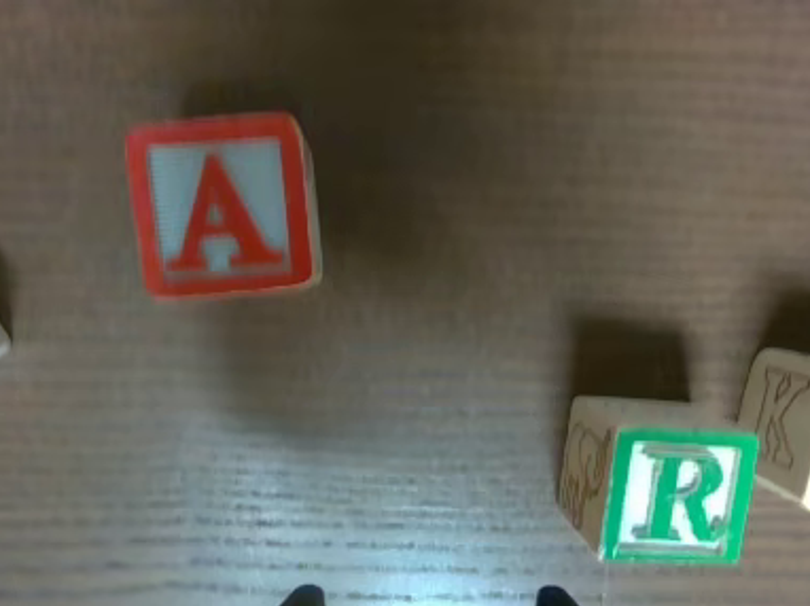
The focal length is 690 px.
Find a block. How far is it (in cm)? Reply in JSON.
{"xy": [221, 168], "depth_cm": 11.8}
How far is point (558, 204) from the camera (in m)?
0.15
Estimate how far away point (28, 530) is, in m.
0.16
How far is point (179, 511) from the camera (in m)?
0.16
